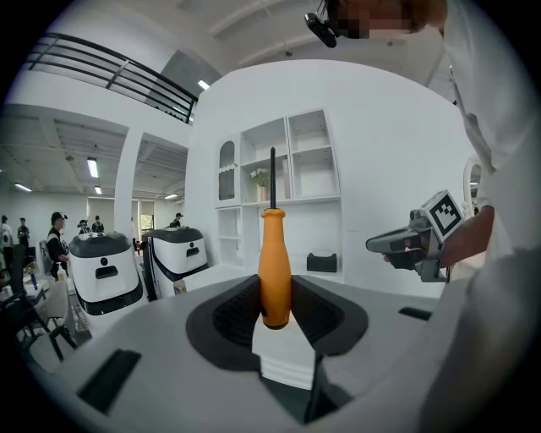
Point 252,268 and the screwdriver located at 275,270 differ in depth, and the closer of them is the screwdriver located at 275,270.
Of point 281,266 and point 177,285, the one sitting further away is point 177,285.
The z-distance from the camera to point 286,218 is one hundred six centimetres.
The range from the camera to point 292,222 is one hundred four centimetres.
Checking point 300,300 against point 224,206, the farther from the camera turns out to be point 224,206.
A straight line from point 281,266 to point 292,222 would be ninety-five centimetres long.
